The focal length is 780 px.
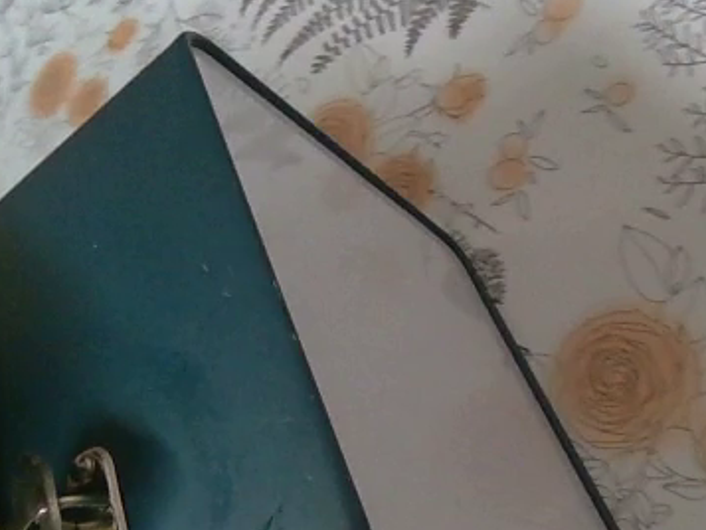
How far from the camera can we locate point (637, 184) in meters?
0.219

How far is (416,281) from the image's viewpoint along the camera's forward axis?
0.602 feet

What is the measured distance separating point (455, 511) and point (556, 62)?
0.175m

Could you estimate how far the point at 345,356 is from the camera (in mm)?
122

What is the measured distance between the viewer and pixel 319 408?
0.106m

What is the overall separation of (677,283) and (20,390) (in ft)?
0.523

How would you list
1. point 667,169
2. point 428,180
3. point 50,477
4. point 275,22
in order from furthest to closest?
1. point 275,22
2. point 428,180
3. point 667,169
4. point 50,477

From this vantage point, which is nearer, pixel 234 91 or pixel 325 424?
pixel 325 424

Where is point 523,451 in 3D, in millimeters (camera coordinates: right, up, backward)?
(38, -42, -169)

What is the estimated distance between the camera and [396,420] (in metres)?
0.124

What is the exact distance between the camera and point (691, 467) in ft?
0.605

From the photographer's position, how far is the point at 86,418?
0.428 ft

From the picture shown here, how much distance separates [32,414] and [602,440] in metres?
0.139

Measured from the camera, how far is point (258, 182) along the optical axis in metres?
0.136

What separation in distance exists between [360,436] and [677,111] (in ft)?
0.523

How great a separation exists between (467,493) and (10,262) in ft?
0.322

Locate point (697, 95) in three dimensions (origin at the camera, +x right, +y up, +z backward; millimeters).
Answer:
(100, 49, -217)

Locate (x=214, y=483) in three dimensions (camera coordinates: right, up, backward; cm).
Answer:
(-1.9, -3.1, -11.1)

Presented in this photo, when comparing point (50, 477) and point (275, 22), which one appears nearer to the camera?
point (50, 477)

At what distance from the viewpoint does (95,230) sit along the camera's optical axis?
14.5 cm

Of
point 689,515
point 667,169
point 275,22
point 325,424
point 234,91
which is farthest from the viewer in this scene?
point 275,22

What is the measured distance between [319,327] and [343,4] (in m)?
0.233

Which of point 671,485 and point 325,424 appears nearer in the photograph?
point 325,424
